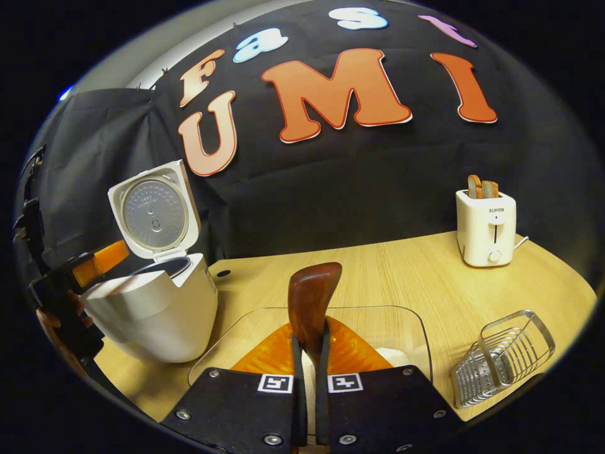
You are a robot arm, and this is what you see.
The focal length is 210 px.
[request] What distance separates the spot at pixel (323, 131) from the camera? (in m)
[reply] 0.483 m
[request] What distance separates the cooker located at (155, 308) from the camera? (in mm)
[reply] 194 mm
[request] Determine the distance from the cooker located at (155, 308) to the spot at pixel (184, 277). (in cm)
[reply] 10.0 cm
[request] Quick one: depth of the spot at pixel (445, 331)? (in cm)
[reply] 21.0 cm
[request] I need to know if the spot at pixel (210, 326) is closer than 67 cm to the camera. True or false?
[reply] True
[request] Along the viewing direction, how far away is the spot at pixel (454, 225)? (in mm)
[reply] 491 mm
